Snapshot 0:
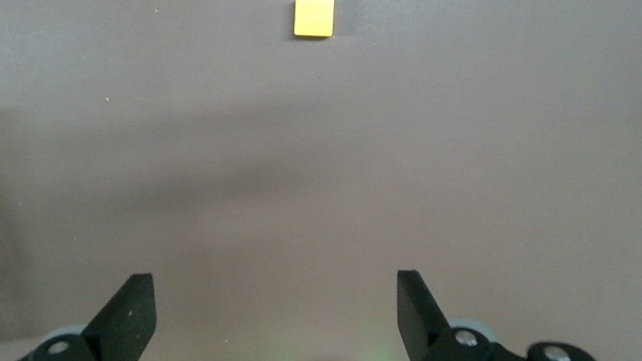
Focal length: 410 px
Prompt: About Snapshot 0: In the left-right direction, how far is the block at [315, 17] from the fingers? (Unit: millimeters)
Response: Right: 30 mm

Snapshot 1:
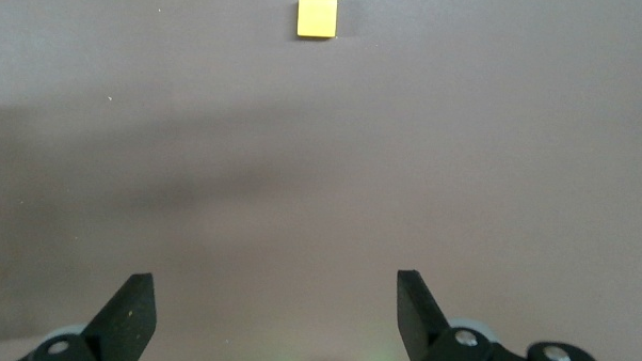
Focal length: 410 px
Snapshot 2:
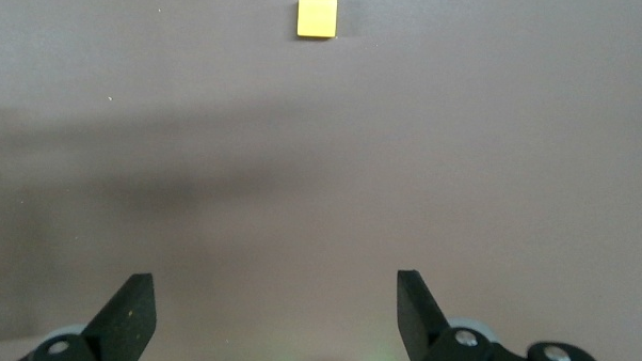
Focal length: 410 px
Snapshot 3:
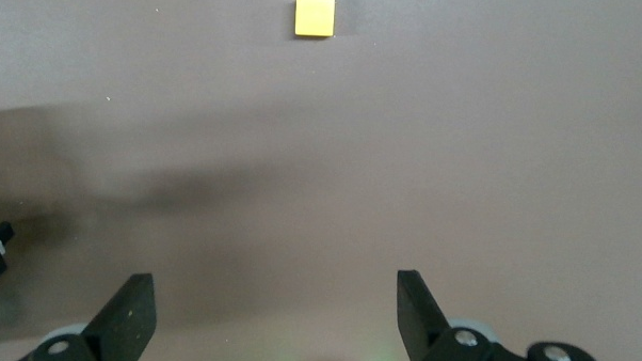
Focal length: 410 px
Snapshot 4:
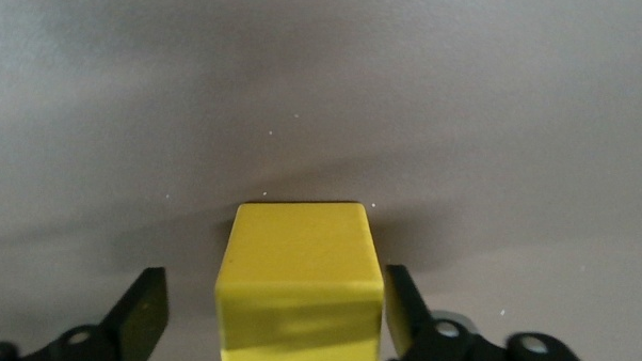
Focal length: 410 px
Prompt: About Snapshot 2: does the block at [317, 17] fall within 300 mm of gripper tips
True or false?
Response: False

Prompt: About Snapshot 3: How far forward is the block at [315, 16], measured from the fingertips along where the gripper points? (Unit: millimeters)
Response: 400 mm

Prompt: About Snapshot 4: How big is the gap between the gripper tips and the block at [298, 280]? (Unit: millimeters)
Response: 35 mm

